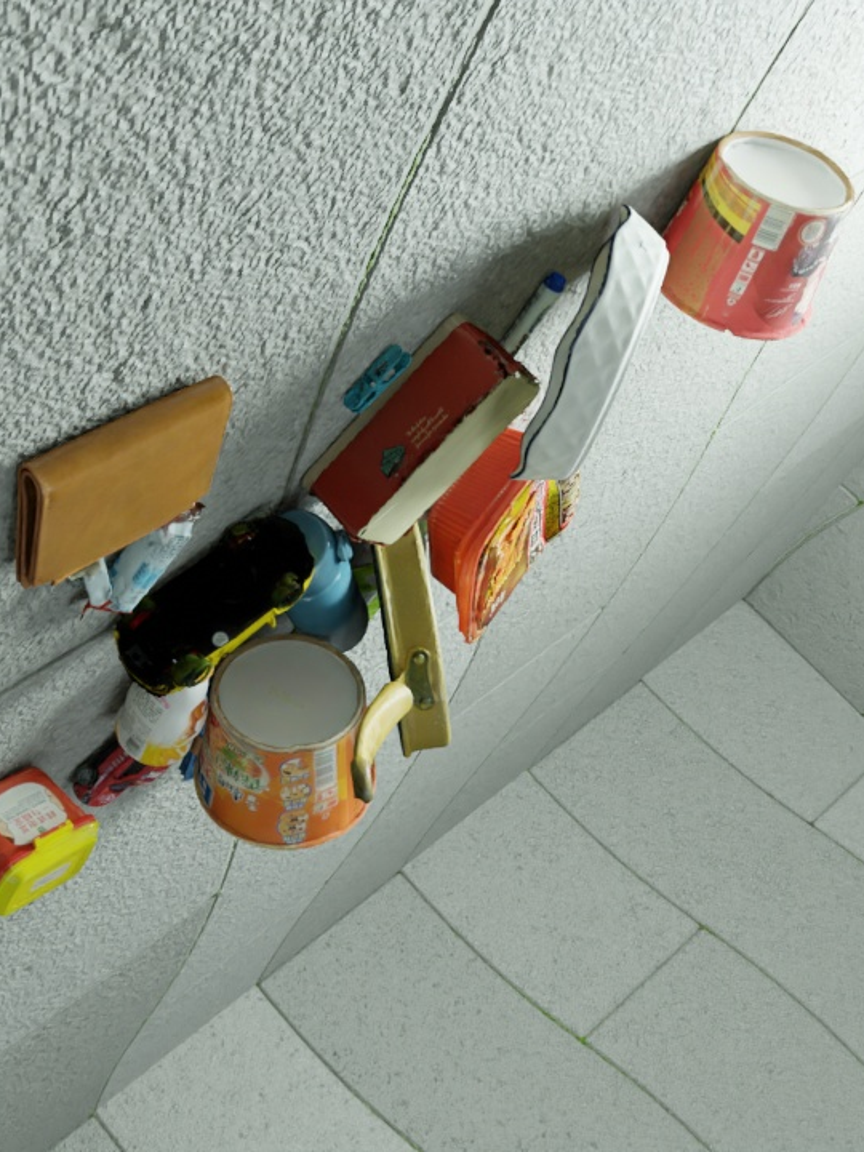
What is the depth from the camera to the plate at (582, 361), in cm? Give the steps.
Opposite edges: (649, 223), (538, 481)
Actual size across the view ≈ 20.0 cm
Apparent size = √((649 − 538)² + (481 − 223)²) = 281 px
Focal length ≈ 1470 px
Depth = focal length × actual size ÷ apparent size = 1470 × 20.0 ÷ 281 = 104.6 cm
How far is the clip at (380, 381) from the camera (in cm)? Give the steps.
Opposite edges: (345, 408), (405, 349)
Actual size across the view ≈ 5.6 cm
Apparent size = √((405 − 345)² + (408 − 349)²) = 84 px
Depth = focal length × actual size ÷ apparent size = 1470 × 5.6 ÷ 84 = 98.0 cm
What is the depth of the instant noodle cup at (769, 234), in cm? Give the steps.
Opposite edges: (792, 138), (715, 329)
Actual size across the view ≈ 15.7 cm
Apparent size = √((792 − 715)² + (329 − 138)²) = 206 px
Depth = focal length × actual size ÷ apparent size = 1470 × 15.7 ÷ 206 = 112.0 cm
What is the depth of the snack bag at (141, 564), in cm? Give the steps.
Opposite edges: (81, 577), (203, 507)
Actual size across the view ≈ 8.9 cm
Apparent size = √((203 − 81)² + (577 − 507)²) = 141 px
Depth = focal length × actual size ÷ apparent size = 1470 × 8.9 ÷ 141 = 92.8 cm
